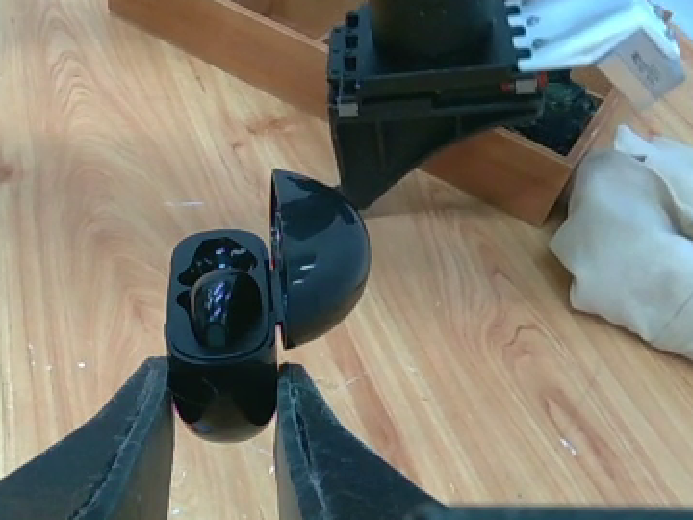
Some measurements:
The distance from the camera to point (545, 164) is 0.447 m.
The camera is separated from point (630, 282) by 0.403 m.
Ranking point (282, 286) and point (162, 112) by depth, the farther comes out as point (162, 112).
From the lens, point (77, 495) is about 0.078 m away.
